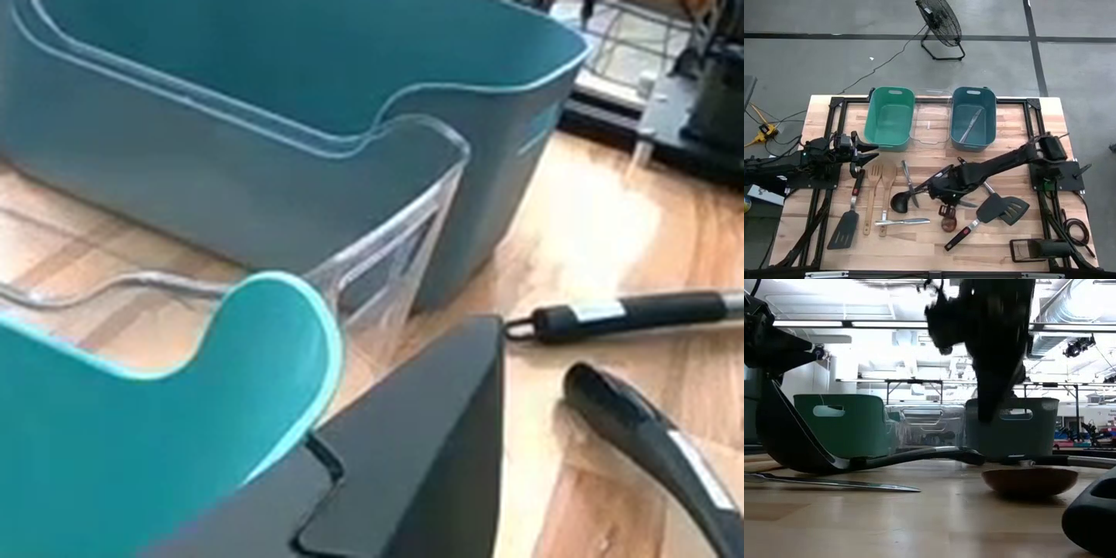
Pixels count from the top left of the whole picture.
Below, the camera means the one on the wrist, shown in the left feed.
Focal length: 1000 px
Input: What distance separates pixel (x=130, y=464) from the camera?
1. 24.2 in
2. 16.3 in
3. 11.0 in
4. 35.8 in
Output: 3.
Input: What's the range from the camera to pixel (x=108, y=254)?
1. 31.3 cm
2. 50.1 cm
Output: 2.
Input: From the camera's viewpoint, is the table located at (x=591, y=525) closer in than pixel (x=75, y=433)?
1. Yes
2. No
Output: 2.
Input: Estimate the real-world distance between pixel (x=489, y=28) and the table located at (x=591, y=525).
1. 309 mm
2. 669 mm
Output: 1.
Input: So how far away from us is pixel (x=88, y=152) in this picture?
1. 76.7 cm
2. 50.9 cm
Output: 2.
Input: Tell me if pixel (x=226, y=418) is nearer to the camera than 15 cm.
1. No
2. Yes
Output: 1.
